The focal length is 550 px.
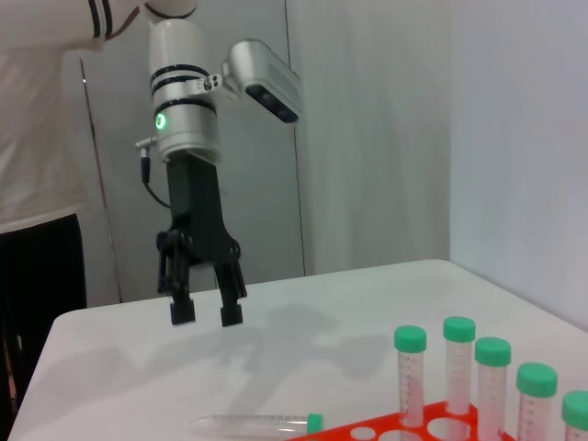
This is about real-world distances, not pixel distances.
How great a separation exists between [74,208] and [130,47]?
105.7cm

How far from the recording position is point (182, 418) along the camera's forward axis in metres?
0.581

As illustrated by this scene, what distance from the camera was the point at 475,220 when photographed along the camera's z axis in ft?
3.187

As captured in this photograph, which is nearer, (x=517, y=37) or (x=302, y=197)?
(x=517, y=37)

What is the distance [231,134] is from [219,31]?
0.386 meters

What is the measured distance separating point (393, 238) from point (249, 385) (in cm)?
82.2

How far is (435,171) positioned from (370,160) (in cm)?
34.3

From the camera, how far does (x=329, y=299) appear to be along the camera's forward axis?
0.896 meters

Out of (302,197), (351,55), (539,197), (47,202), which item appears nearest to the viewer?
(539,197)

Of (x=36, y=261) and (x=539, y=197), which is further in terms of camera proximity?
(x=36, y=261)

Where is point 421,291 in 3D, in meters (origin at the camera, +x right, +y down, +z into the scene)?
(0.200, 0.115, 0.919)

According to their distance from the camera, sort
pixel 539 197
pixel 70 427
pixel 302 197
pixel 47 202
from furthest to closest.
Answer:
1. pixel 302 197
2. pixel 47 202
3. pixel 539 197
4. pixel 70 427

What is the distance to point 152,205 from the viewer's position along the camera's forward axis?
7.037 feet

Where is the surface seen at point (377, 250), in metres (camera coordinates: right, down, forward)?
(0.209, 0.076, 1.508)

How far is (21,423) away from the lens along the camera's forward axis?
57.9 centimetres

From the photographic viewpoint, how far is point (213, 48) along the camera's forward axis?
2.122m

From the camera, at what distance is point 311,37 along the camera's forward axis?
6.139 feet

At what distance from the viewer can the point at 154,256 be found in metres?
2.181

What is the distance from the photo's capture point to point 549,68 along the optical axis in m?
0.751

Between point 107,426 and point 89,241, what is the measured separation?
5.308 ft

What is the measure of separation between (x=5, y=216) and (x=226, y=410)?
27.89 inches

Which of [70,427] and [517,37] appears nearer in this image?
[70,427]

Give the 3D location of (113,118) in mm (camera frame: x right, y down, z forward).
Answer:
(-684, -382, 2053)
